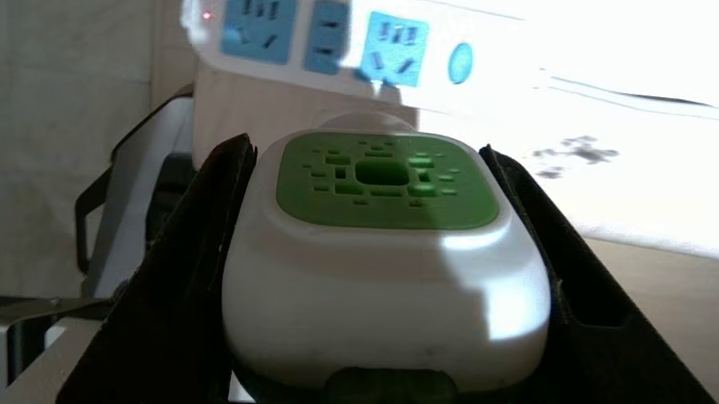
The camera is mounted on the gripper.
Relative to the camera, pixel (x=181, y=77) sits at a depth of one hundred twelve centimetres.
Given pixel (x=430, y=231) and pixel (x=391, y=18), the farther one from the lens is pixel (x=391, y=18).
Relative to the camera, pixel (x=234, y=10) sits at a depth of twenty-four centimetres.
